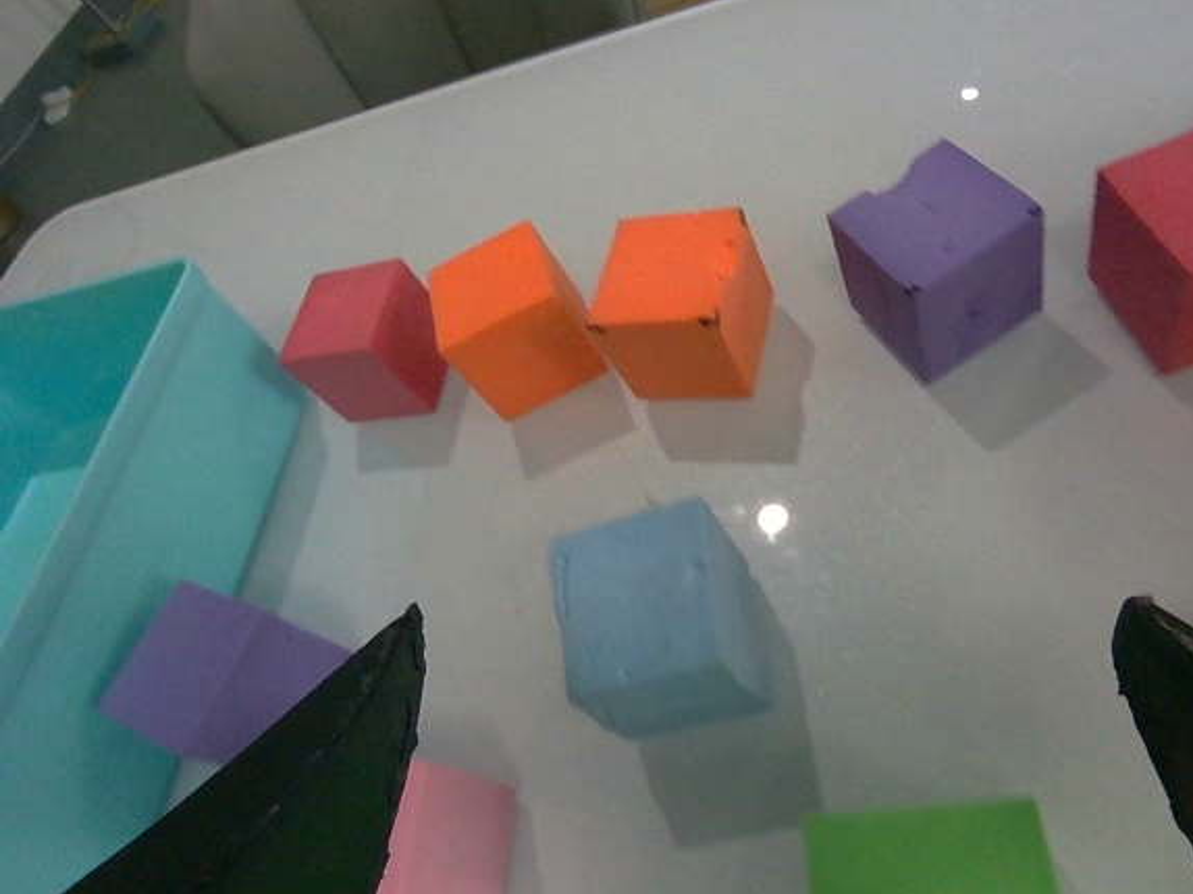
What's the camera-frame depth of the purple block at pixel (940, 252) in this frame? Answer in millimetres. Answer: 311 mm
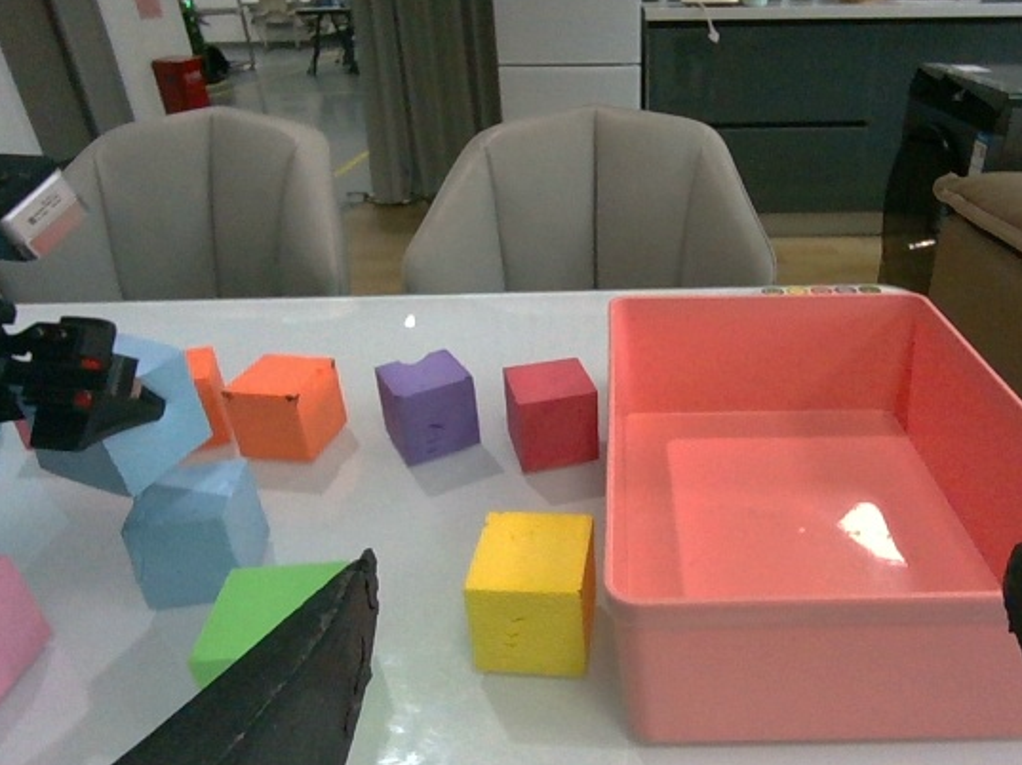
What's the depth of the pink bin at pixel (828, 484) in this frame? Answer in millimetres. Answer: 545 mm
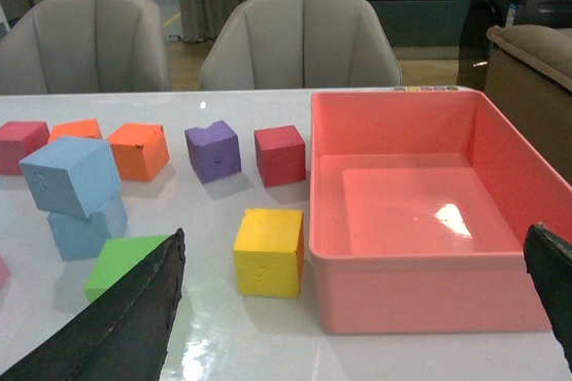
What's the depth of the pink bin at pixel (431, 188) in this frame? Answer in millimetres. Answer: 553 mm
